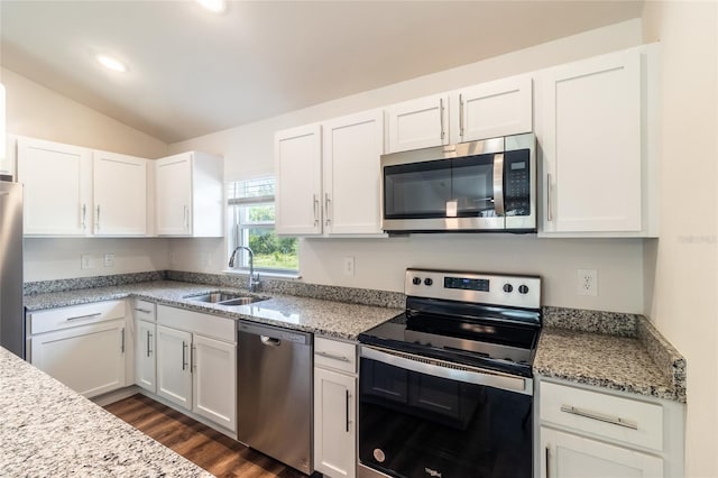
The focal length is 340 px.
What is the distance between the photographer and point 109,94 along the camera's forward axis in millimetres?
2930

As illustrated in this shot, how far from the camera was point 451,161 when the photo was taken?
1.64 m

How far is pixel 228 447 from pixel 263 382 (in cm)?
62

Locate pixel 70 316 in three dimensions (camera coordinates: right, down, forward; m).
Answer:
(-2.16, 0.58, 2.56)

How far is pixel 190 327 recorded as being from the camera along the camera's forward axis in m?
2.42

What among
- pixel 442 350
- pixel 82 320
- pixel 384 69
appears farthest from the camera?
pixel 82 320

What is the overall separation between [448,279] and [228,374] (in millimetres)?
1519

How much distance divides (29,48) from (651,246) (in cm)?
404

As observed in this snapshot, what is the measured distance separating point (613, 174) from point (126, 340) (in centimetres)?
349

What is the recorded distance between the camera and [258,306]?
2324mm

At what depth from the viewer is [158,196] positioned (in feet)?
10.8

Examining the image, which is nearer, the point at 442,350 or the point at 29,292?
the point at 442,350

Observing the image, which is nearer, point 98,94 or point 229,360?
point 229,360

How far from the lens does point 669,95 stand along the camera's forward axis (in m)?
1.21

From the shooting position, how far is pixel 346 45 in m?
1.99

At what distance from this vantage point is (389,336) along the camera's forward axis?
165 cm

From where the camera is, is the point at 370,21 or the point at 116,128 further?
the point at 116,128

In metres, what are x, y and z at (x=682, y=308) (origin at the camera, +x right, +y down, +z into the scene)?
(1.02, 0.22, 1.08)

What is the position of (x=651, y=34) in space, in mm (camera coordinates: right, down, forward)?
(1215, -851, 1419)

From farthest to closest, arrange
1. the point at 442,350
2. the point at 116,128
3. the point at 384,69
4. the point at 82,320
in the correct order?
the point at 116,128, the point at 82,320, the point at 384,69, the point at 442,350

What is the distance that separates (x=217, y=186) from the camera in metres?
3.21

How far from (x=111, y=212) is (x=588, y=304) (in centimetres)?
366

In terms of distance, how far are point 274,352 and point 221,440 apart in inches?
35.3
